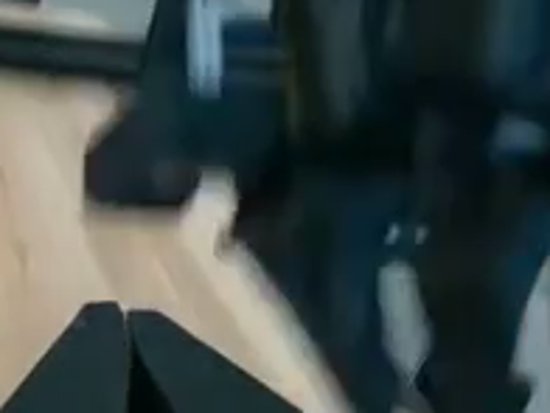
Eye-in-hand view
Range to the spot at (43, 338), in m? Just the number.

0.456

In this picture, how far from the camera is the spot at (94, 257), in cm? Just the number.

54.1

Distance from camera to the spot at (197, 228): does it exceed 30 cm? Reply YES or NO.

YES

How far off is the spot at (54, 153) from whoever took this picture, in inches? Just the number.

25.0

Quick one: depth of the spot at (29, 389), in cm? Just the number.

8.0

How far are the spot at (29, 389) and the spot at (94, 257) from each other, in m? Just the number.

0.470

